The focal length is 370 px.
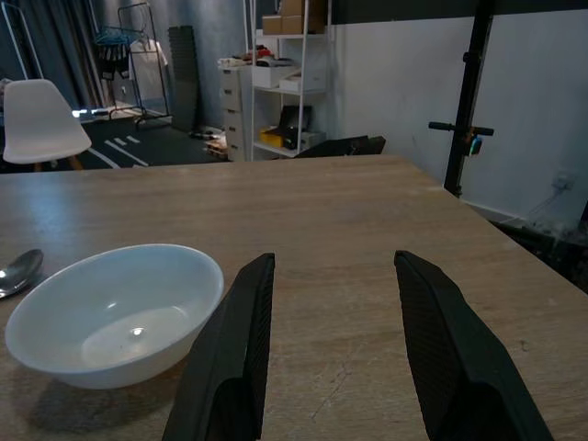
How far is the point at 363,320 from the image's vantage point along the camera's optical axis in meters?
0.319

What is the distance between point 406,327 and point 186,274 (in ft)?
0.864

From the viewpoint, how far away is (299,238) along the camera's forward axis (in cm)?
45.6

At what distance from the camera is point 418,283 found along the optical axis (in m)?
0.091

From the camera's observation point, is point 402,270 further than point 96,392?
No

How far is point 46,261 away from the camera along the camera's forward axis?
0.412 meters

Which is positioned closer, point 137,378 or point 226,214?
point 137,378

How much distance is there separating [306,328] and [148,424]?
5.16 inches

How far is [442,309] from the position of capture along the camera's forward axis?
0.078m

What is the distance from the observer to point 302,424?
0.764 ft

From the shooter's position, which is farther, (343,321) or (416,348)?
(343,321)

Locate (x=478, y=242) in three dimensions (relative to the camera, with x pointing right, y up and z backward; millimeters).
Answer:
(219, -27, -452)

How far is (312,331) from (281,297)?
5.2 cm

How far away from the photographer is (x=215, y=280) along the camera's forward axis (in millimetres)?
315

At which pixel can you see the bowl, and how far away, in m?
(115, 312), 0.310 m

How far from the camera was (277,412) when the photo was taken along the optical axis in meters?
0.240

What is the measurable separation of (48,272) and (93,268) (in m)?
0.117

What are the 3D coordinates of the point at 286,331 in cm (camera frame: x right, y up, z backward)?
(-0.6, -9.0, -30.8)
